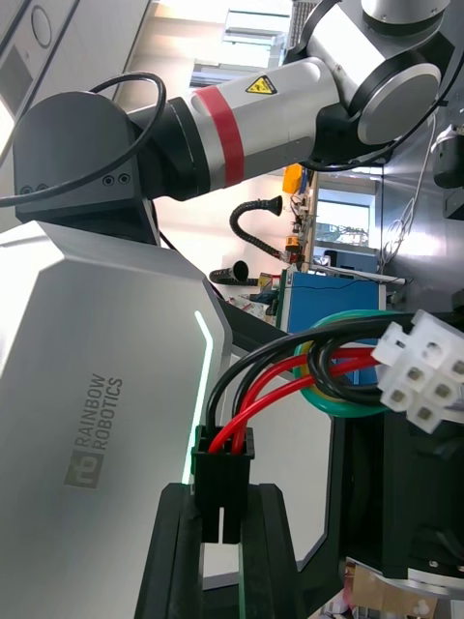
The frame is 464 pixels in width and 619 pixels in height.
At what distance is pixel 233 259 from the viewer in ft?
11.369

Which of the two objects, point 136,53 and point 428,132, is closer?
point 428,132

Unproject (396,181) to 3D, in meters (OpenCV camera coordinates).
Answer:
(1.390, -1.057, 3.085)

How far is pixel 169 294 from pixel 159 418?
7.4cm

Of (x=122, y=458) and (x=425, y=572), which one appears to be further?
(x=425, y=572)

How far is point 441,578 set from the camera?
33.4 centimetres

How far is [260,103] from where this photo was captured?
326mm

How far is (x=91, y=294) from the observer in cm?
21.7

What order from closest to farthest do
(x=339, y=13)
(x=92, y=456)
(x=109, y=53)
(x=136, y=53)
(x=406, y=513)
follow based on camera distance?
1. (x=92, y=456)
2. (x=406, y=513)
3. (x=339, y=13)
4. (x=109, y=53)
5. (x=136, y=53)

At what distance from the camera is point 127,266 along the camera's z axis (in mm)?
232

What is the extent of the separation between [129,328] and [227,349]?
2.52 inches

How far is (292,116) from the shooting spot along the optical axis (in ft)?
1.092

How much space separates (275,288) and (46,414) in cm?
284.3

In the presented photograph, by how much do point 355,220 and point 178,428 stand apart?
12.162 ft

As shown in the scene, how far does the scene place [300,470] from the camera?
0.822 feet

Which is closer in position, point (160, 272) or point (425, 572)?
point (160, 272)

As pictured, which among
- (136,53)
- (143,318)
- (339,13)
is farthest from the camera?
(136,53)

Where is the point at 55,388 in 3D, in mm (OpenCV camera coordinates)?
(-89, 40, 197)

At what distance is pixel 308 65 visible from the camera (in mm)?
340

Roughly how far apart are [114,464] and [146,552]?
0.047 meters

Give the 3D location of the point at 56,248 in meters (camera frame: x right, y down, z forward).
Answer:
(-0.101, -0.037, 0.225)

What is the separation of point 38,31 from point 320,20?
3081 millimetres

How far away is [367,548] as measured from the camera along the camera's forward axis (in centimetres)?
29.7
